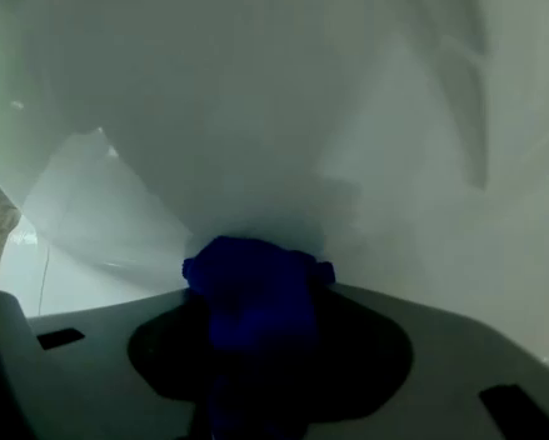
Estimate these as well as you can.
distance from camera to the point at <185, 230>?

3.5 in

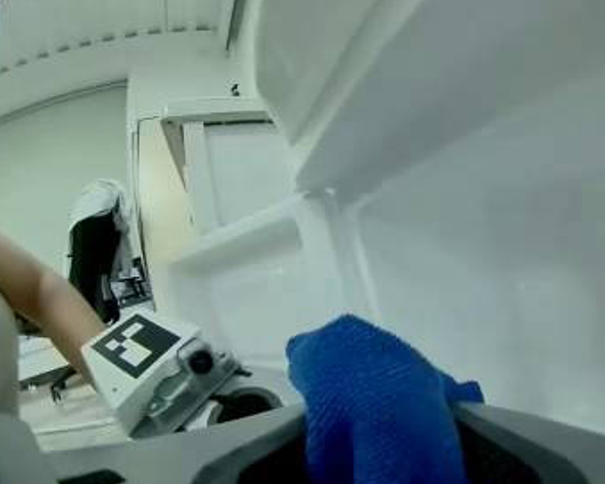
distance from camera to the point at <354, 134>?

6.2 in

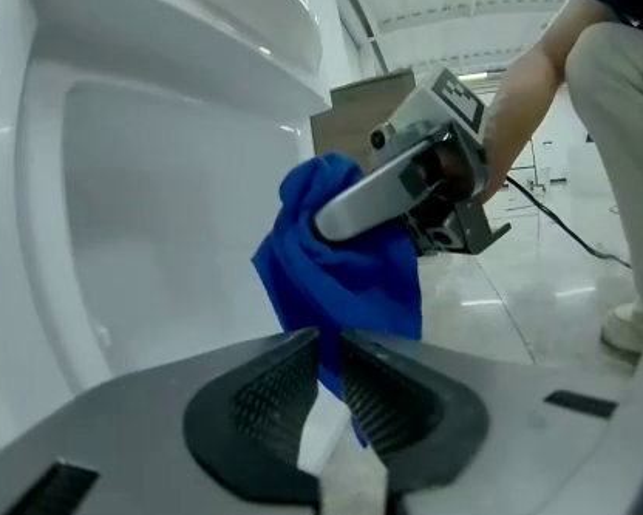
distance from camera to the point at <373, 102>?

30.3 in

